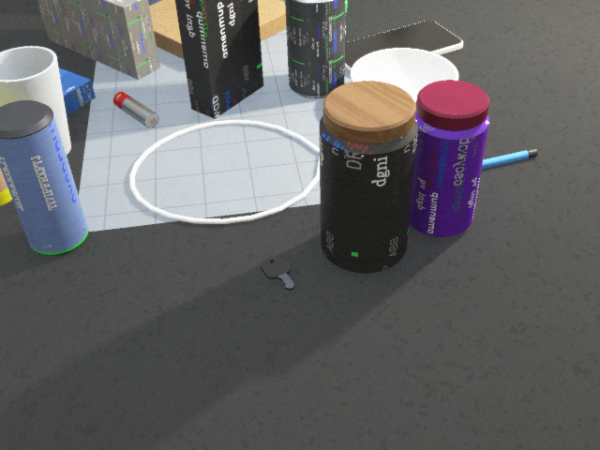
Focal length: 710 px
### How far into the scene is the key located at column 277, row 270, counting from the camera, in mm?
About 614 millimetres.

### From this vantage point, how far off is the battery located at column 136, row 110, in mm?
About 791 millimetres.

### Of the can located at column 40, row 178 and the surface at column 60, row 43, which is a longer way from the camera?
The surface at column 60, row 43.

### Please compare the surface at column 217, row 18 and the jar located at column 448, row 156 and say which is nearer to the camera.
The jar located at column 448, row 156.

### Guess how far the surface at column 291, row 132 is from the lens. Give it in mm.
About 769 millimetres.

